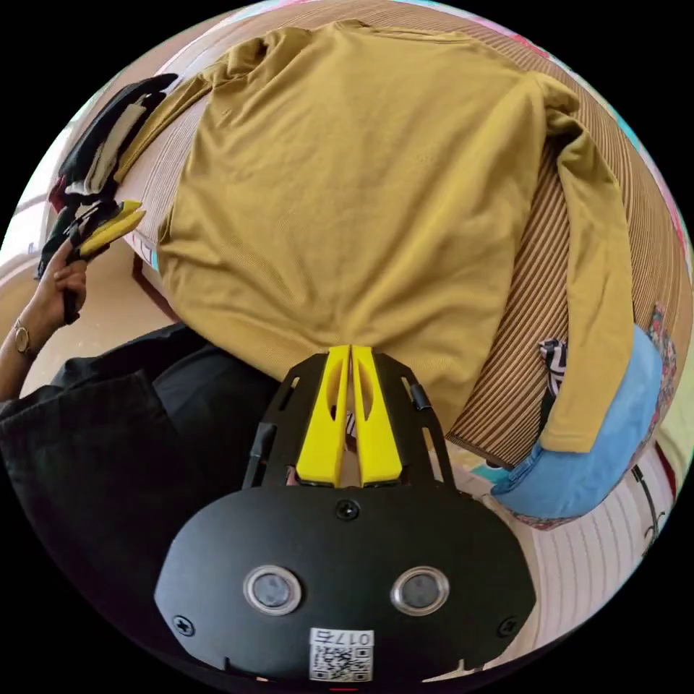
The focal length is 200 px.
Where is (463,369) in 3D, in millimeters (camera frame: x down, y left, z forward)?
(13, -108, 170)

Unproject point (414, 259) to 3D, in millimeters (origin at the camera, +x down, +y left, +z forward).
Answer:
(-75, -53, 144)

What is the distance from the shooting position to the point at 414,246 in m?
0.141

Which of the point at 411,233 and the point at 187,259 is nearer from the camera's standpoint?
the point at 411,233

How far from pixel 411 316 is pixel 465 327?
49mm

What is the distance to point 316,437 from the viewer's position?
0.229ft

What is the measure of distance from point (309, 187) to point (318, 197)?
0.014m

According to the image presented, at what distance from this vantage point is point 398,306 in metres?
0.164

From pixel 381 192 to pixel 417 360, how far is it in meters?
0.147

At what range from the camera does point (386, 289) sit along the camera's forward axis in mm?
159

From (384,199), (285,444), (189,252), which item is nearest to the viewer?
(285,444)

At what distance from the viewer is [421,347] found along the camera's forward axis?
174 millimetres

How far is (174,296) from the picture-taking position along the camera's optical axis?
0.711 ft

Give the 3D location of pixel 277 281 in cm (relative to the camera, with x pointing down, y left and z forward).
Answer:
(-6.9, 6.5, 17.8)

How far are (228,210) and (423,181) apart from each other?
7.50 inches

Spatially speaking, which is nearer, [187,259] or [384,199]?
[384,199]

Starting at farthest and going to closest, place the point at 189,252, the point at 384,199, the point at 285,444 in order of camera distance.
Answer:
the point at 189,252, the point at 384,199, the point at 285,444

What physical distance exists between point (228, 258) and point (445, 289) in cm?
21.1

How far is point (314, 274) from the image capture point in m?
0.170

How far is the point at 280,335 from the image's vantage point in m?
0.200

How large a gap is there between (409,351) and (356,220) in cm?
12.1

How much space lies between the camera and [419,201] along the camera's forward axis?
12.6cm

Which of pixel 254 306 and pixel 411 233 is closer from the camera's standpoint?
pixel 411 233
